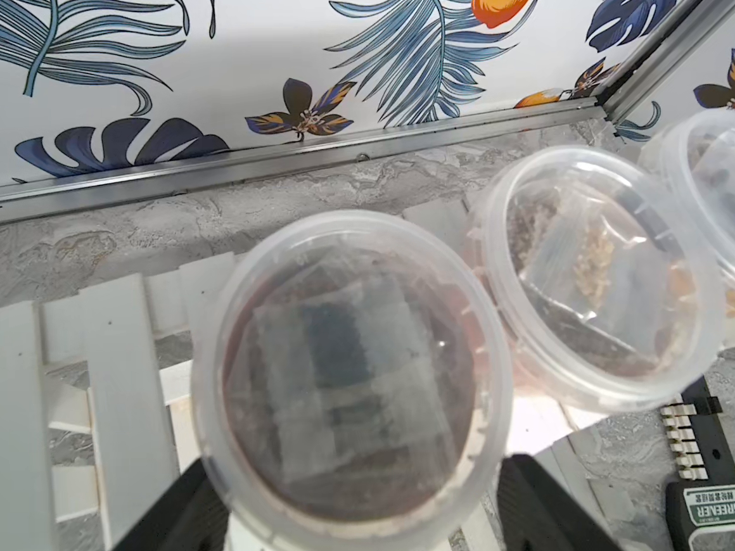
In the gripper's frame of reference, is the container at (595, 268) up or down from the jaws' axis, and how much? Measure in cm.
2.9 up
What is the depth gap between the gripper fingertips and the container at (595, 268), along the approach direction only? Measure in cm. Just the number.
4.0
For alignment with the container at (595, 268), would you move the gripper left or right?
right
